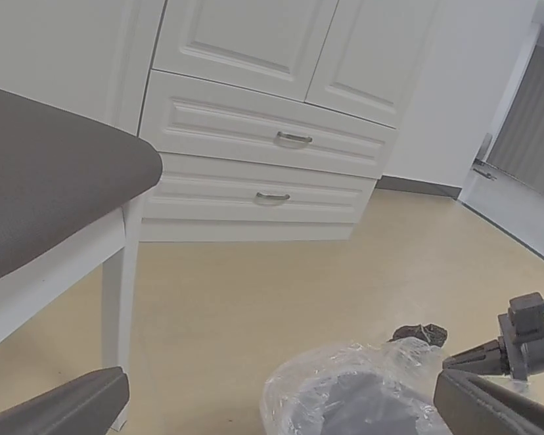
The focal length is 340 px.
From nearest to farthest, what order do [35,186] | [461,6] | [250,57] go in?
1. [35,186]
2. [250,57]
3. [461,6]

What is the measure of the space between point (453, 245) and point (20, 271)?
173.6cm

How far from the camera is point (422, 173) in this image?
2.139 meters

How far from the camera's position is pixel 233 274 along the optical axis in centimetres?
88.5

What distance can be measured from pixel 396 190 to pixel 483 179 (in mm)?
3035

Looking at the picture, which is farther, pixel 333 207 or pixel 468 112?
pixel 468 112

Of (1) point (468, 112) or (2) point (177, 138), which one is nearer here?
(2) point (177, 138)

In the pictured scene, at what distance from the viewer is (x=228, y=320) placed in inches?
28.76

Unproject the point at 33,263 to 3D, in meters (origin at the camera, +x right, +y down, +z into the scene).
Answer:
(-0.152, 0.030, 0.191)

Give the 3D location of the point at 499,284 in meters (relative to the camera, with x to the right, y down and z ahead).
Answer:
(0.987, 0.298, 1.298)

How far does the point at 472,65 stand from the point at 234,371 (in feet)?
7.244

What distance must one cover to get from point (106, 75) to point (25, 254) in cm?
60.1

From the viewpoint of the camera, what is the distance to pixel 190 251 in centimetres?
91.4

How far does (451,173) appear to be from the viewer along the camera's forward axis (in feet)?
7.523

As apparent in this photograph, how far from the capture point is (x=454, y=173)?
2.314 meters

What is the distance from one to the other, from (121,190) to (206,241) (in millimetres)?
767

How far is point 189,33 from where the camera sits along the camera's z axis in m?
0.646

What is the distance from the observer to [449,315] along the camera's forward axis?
99.1cm

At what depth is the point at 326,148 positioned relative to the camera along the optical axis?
968mm

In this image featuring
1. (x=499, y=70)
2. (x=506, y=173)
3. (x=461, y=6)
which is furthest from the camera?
(x=506, y=173)

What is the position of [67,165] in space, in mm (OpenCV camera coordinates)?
(-133, -33, 200)

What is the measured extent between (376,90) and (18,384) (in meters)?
1.083

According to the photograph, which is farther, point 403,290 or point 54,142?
point 403,290
